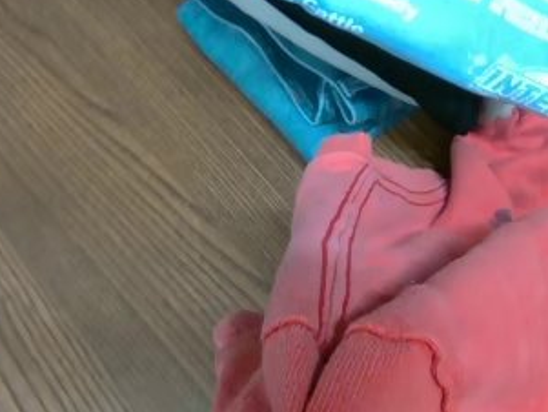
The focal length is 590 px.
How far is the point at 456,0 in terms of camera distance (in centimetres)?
30.6

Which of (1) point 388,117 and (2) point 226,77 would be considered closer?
(1) point 388,117

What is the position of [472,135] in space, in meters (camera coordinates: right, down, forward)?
(0.125, -0.044, 0.370)

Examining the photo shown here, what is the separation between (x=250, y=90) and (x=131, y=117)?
0.09 meters

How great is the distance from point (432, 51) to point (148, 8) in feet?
0.88

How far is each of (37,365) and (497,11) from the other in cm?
35.8

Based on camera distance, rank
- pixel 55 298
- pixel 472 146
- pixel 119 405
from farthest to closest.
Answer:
pixel 55 298 > pixel 119 405 > pixel 472 146

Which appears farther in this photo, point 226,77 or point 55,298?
point 226,77

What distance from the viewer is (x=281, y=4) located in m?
0.35

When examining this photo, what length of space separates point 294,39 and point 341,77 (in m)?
0.04

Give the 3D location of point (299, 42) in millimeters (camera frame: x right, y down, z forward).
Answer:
(17, -104, 389)

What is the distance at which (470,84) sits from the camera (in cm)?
32.2

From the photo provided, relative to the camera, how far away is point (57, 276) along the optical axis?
1.374 ft

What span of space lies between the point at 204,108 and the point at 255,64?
0.05 meters

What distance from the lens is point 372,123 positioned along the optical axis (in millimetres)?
413

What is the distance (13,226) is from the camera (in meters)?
0.43

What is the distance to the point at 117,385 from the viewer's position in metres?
0.39

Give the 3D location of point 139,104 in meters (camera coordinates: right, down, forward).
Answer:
(-0.102, -0.076, 0.461)

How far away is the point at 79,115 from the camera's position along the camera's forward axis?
0.46m

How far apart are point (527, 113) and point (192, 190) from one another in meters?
0.23

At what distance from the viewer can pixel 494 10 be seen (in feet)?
1.02

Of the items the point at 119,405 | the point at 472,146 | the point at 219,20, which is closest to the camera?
the point at 472,146
